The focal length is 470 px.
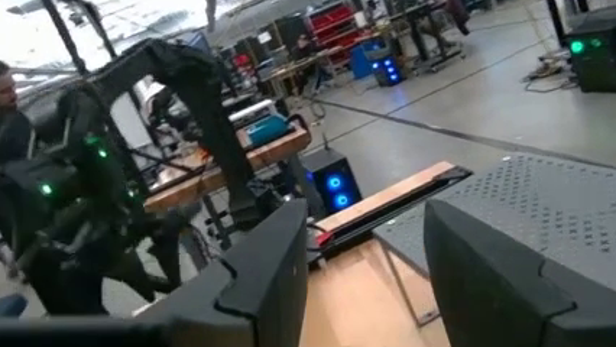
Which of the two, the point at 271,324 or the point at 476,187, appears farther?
the point at 476,187

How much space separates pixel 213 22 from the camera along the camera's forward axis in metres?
5.312

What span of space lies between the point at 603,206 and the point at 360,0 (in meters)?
5.583

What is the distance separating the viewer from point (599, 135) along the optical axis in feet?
8.883

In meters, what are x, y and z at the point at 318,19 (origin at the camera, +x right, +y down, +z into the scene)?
(0.134, -1.869, 5.567)

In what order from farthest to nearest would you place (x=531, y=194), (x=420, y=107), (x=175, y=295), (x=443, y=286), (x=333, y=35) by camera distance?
(x=333, y=35)
(x=420, y=107)
(x=531, y=194)
(x=443, y=286)
(x=175, y=295)

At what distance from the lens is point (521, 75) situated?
14.592 ft

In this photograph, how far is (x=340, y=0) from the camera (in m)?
5.522

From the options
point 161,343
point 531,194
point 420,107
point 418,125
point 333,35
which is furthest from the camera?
point 333,35

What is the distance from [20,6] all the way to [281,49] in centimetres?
264.7

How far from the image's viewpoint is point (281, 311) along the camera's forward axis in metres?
0.073

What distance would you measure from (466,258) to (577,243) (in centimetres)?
34.7

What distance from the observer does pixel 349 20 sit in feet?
18.455

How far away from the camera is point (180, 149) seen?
2.781 m

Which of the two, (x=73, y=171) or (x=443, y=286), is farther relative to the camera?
(x=73, y=171)

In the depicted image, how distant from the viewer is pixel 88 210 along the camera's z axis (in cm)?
55.8

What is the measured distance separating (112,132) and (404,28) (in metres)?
5.658

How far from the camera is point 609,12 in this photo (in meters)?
3.211

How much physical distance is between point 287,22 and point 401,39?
58.15 inches

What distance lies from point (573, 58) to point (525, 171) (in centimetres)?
346.1

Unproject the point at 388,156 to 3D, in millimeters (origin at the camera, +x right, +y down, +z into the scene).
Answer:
(675, -144, 3907)

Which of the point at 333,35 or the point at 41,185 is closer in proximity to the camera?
the point at 41,185

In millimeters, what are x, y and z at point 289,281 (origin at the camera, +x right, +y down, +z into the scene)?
(-3, 17, 78)
